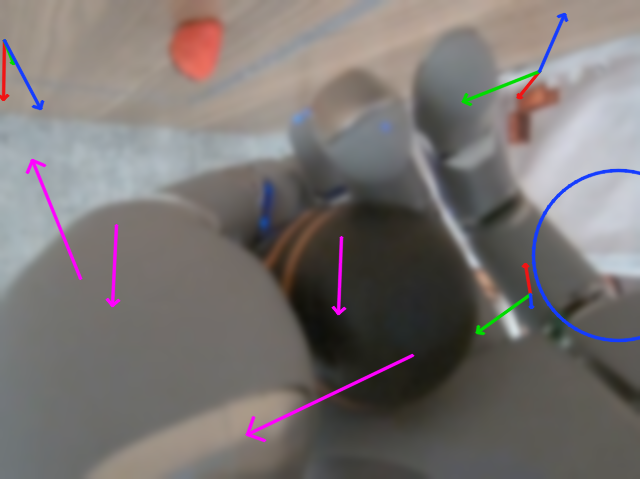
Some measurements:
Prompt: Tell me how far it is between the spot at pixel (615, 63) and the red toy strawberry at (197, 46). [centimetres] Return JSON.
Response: {"value_cm": 39.8}

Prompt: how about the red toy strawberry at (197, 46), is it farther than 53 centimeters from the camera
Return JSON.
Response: {"value": false}

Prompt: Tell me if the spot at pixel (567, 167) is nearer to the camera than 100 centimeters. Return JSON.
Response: {"value": true}

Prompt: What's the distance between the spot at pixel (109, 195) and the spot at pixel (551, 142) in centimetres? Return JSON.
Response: {"value_cm": 69.6}

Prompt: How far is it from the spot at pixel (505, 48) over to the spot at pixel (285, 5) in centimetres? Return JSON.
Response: {"value_cm": 24.3}

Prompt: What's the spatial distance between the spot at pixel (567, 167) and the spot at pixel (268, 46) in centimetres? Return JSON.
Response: {"value_cm": 33.5}

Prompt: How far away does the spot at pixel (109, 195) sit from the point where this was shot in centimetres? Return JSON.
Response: {"value_cm": 81.5}

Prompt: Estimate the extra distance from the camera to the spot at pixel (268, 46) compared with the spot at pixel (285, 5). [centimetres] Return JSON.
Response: {"value_cm": 8.7}

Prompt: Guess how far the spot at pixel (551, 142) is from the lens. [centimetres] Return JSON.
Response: {"value_cm": 52.0}

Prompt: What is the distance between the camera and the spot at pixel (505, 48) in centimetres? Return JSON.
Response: {"value_cm": 47.6}

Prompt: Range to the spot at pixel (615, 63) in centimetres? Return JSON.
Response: {"value_cm": 46.7}

